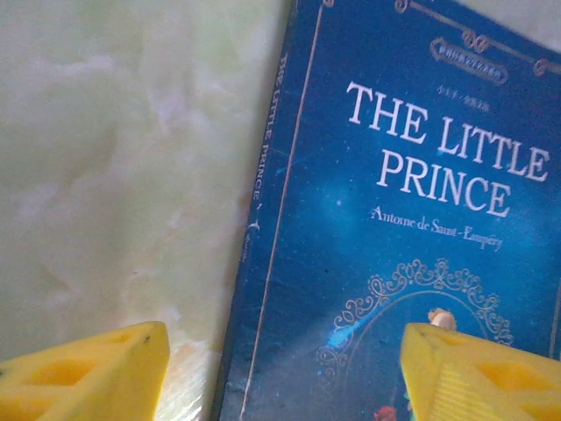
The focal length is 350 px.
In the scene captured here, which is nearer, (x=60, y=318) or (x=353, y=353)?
(x=60, y=318)

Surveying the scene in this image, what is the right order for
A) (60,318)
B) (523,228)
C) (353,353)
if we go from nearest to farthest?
(60,318)
(353,353)
(523,228)

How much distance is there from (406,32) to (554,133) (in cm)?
8.4

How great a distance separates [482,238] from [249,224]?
9.5 centimetres

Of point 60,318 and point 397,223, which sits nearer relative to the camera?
point 60,318

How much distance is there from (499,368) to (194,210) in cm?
8.9

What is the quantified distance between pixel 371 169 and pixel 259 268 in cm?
5.2

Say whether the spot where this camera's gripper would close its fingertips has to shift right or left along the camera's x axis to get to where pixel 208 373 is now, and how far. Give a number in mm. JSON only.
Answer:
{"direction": "left", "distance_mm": 25}

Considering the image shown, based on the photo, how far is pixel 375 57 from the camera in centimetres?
12.2

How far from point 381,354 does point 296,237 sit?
0.054 metres

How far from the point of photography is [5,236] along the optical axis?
93 millimetres

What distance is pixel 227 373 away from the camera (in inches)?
4.22

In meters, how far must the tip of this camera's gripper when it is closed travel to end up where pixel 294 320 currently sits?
0.019

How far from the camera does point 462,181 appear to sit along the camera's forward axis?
13.4cm

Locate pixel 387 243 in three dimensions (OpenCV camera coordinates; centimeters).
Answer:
(3.8, 1.2, 12.4)

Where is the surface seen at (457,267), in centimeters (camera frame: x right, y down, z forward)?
(6.9, 2.3, 13.4)

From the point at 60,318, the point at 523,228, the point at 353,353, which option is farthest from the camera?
the point at 523,228

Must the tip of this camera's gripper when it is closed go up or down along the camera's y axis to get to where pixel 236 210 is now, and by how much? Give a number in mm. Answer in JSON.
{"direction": "up", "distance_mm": 30}

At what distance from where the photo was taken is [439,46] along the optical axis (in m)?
0.131

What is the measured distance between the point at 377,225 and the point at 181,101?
0.256ft

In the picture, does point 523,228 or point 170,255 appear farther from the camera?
point 523,228

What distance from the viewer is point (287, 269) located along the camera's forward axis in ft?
0.368

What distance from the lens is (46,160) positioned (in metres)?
0.096

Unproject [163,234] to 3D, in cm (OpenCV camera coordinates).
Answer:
(-3.7, 0.8, 10.7)

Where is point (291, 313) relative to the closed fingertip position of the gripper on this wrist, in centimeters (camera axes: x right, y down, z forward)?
(0.2, 0.4, 1.7)

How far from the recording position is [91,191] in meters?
0.100

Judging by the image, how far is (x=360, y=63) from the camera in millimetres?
120
